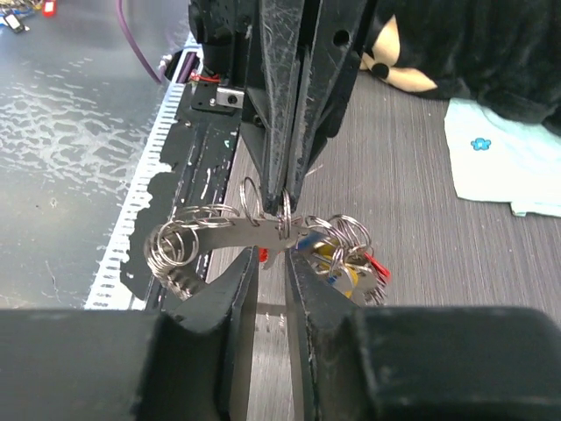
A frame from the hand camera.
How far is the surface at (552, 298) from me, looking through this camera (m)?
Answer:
About 0.406 m from the camera.
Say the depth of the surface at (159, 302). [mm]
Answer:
399 mm.
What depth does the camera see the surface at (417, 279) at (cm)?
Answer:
Close to 41.6 cm.
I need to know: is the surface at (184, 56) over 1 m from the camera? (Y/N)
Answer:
N
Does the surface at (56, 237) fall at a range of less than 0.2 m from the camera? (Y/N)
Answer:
N
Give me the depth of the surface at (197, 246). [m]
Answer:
I'd estimate 0.164 m.
